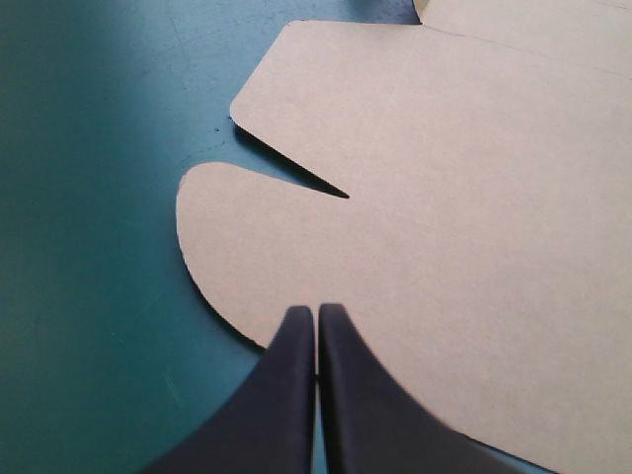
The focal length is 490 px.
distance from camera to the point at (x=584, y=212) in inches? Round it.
10in
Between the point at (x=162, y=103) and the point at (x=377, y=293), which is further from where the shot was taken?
the point at (x=162, y=103)
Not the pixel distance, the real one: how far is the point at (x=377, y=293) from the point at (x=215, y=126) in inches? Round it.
5in
